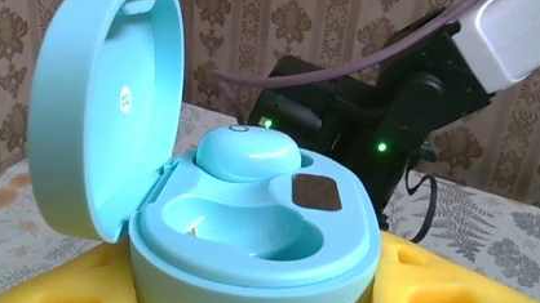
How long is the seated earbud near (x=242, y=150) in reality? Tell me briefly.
It measures roughly 2.1 cm.

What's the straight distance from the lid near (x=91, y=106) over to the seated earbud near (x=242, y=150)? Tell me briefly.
Roughly 3.7 cm.

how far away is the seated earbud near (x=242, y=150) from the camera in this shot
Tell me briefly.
About 9.7 cm.

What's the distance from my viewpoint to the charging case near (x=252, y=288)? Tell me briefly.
6.8 cm from the camera.

